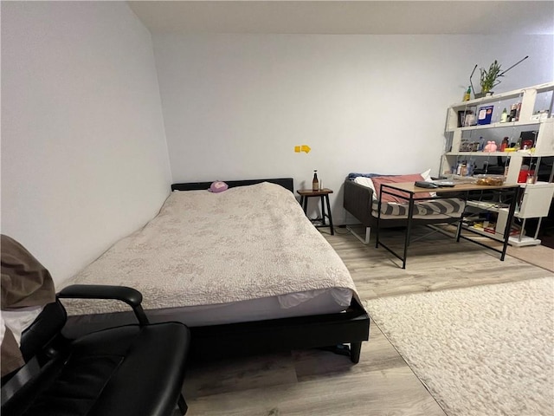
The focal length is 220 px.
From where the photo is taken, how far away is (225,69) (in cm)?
271

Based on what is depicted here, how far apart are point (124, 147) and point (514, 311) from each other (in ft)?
10.2

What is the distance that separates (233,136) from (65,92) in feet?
5.85

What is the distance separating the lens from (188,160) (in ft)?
9.48

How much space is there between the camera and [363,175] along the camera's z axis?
3.04 metres

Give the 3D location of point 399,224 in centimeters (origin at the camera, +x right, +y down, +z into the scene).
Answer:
(132, 18, 241)

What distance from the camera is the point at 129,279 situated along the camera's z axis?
1.08m

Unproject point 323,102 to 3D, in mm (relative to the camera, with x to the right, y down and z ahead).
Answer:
(610, -1385, 2934)

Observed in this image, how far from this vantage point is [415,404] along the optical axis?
102cm

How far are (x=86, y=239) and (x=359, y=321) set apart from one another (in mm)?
1572

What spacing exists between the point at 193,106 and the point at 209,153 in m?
0.59

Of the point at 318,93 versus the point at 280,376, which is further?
the point at 318,93

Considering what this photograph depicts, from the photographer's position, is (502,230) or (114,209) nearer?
(114,209)

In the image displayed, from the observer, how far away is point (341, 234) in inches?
118

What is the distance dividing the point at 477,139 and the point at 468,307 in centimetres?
270

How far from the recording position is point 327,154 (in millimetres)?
3090

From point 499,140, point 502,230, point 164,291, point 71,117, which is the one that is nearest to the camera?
point 164,291

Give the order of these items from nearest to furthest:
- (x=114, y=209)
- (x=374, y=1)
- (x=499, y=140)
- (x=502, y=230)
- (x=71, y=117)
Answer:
1. (x=71, y=117)
2. (x=114, y=209)
3. (x=374, y=1)
4. (x=502, y=230)
5. (x=499, y=140)

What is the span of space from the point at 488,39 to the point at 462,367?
399 centimetres

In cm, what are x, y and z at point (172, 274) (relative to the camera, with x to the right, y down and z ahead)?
(-53, 34, 113)

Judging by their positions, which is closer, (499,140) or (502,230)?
(502,230)

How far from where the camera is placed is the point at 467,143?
2982mm

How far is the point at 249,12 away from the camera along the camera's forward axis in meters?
2.24
